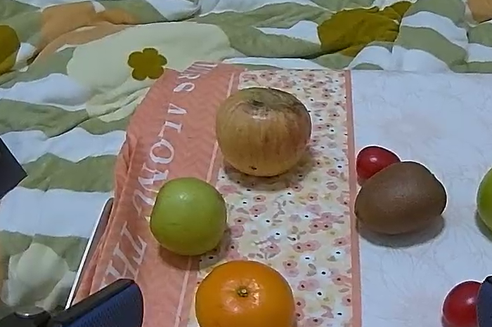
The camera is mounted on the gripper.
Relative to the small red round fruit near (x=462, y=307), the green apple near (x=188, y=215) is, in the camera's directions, 169 millimetres to the left, 52 millimetres up and 31 millimetres forward.
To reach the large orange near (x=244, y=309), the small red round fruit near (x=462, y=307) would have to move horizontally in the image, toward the left.
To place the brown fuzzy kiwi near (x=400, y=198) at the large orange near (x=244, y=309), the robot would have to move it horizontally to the left in the image.
